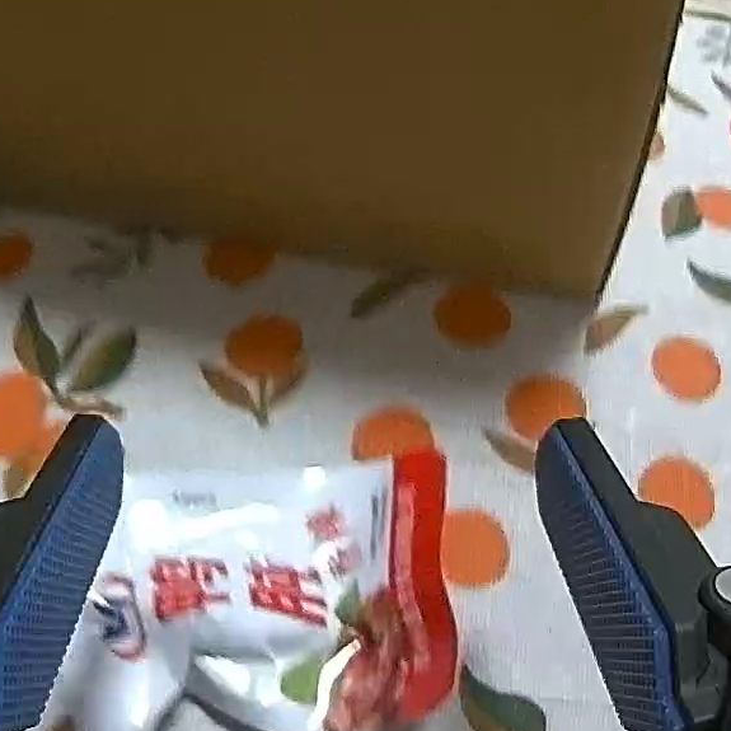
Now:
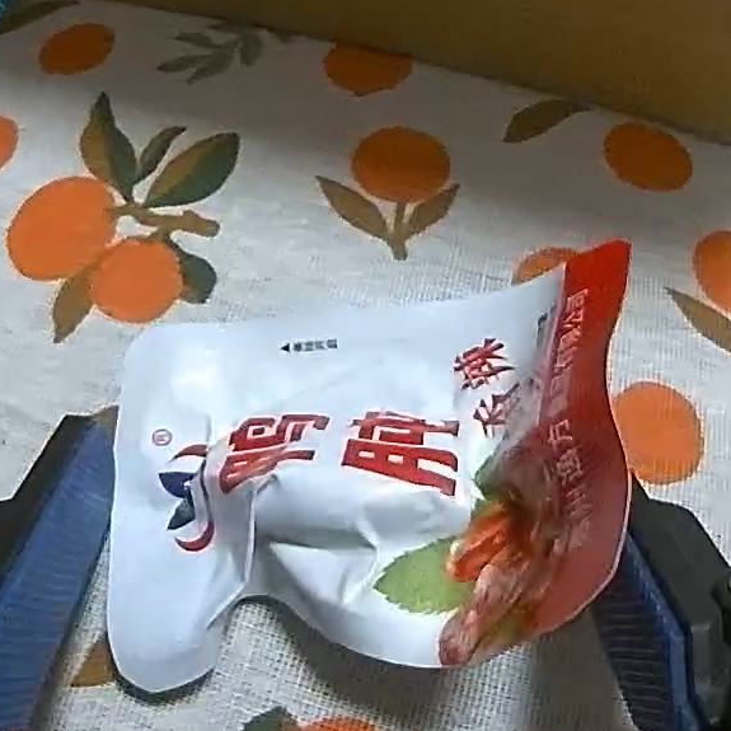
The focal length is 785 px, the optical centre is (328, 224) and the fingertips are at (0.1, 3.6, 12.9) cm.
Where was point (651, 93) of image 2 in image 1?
[471, 262]
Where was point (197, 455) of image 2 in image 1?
[123, 584]
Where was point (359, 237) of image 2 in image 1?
[232, 412]
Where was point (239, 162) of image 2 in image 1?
[138, 352]
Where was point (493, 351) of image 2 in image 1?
[336, 516]
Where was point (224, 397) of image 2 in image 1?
[131, 544]
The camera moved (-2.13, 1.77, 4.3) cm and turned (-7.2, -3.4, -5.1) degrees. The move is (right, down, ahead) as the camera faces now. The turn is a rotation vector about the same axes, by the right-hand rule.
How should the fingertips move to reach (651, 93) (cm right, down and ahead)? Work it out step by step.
Match in image 1: (471, 262)
Lens distortion: too large to triangulate
Estimated depth: about 16.4 cm
Right of the camera: about 7.3 cm
Down from the camera: about -2.9 cm
From the fingertips = (right, down, depth) - fingertips = (7.3, -2.9, 16.4) - (0.1, 3.6, 12.9) = (7.2, -6.5, 3.5) cm
Between the fingers? no
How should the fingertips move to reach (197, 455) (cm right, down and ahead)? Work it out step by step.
Match in image 1: (123, 584)
Lens distortion: too large to triangulate
Estimated depth: about 11.4 cm
Right of the camera: about -2.0 cm
Down from the camera: about 3.5 cm
From the fingertips = (right, down, depth) - fingertips = (-2.0, 3.5, 11.4) - (0.1, 3.6, 12.9) = (-2.1, -0.1, -1.5) cm
Between the fingers? maybe
